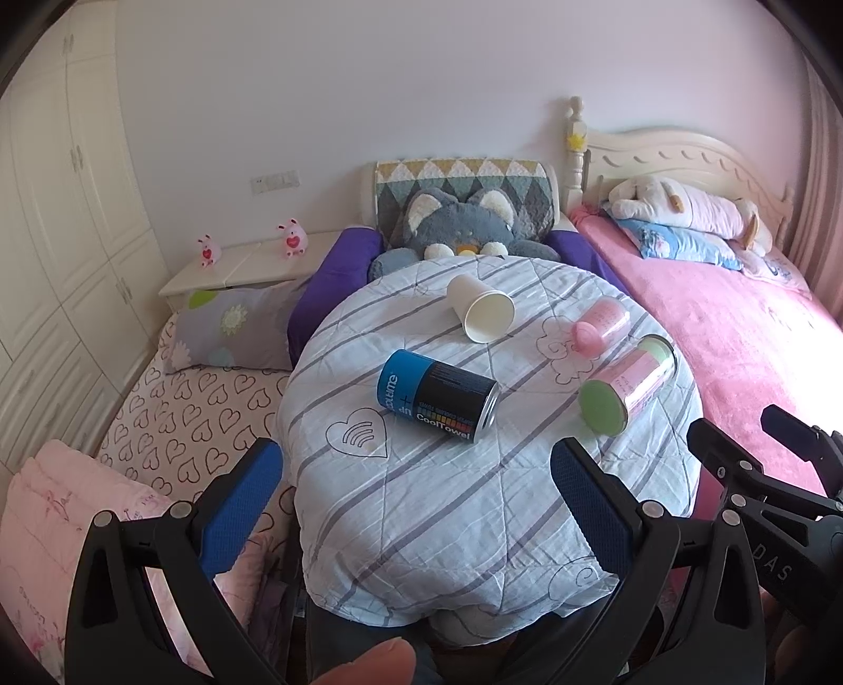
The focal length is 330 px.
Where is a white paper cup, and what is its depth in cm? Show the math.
Pixel: (482, 310)
Edge pixels: (464, 332), (489, 286)
Span in the image = √((489 − 464)² + (332 − 286)²) = 52 px
Actual span ≈ 6.7 cm
Depth = focal length × actual span ÷ span in the image = 330 × 6.7 ÷ 52 = 42.5 cm
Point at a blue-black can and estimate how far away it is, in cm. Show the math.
Pixel: (437, 395)
Edge pixels: (379, 375), (492, 414)
Span in the image = √((492 − 379)² + (414 − 375)²) = 120 px
Actual span ≈ 11.7 cm
Depth = focal length × actual span ÷ span in the image = 330 × 11.7 ÷ 120 = 32.2 cm
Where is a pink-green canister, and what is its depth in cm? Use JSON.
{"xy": [626, 384], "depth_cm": 27.5}
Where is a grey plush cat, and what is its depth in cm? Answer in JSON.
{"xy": [464, 226], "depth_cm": 101.8}
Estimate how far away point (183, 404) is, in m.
0.952
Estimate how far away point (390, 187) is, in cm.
111.7
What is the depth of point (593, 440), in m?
0.301
